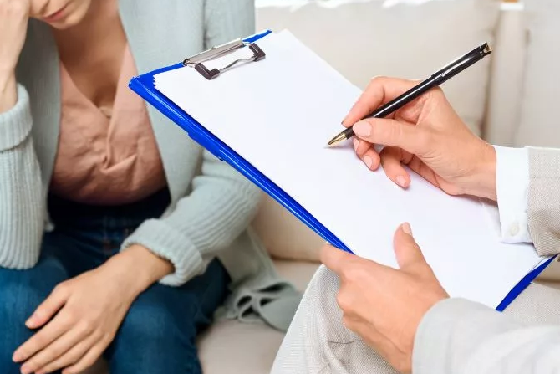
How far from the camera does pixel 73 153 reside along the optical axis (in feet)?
5.08

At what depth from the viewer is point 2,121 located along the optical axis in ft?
4.51

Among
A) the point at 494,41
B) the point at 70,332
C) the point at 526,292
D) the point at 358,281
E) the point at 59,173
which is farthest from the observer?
the point at 494,41

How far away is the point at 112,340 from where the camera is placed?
4.50ft

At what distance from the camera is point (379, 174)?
1.04m

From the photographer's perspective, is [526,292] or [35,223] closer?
[526,292]

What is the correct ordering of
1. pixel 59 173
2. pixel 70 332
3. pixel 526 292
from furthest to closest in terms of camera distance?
1. pixel 59 173
2. pixel 70 332
3. pixel 526 292

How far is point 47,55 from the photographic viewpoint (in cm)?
155

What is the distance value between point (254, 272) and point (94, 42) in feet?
1.34

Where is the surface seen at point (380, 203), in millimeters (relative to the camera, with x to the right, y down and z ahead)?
(88, 14, 992)

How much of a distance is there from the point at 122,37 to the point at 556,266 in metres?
0.76

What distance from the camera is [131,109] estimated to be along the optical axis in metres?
1.53

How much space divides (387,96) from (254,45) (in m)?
0.14

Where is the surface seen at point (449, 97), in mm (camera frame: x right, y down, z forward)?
(277, -147, 1845)

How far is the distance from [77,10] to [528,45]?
811 mm

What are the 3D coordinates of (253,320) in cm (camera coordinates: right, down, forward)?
(-4, 19, 158)

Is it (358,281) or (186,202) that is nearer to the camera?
(358,281)

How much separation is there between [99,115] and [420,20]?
0.62 metres

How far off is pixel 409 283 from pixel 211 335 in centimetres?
70

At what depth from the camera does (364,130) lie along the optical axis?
102cm

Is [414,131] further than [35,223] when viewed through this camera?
No

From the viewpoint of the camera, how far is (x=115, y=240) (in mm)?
1595

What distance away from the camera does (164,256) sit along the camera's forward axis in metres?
1.41
